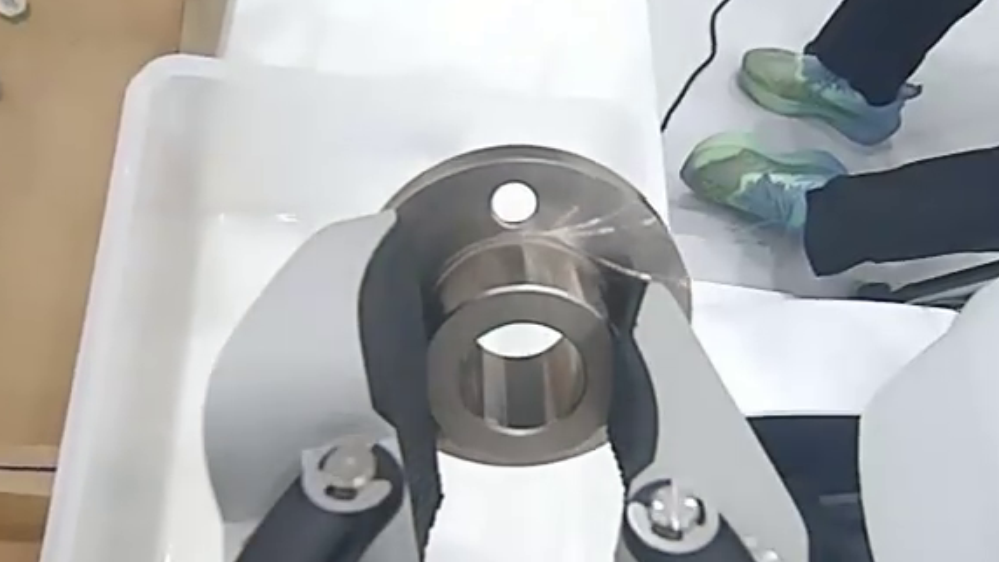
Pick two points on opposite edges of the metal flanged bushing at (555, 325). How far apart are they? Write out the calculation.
Physical size ≈ 5.0 cm
Opposite edges: (519, 146), (581, 452)
Size in the image = √((581 - 519)² + (452 - 146)²) = 312 px
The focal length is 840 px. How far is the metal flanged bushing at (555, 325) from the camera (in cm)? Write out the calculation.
Depth = focal length · physical size / size in the image = 840 · 5.0 / 312 = 13.5 cm
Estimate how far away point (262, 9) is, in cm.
44.1
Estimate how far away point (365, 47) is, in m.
0.45
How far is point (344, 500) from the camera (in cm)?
8.5
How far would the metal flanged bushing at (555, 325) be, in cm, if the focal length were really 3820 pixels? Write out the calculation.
Depth = focal length · physical size / size in the image = 3820 · 5.0 / 312 = 61.2 cm
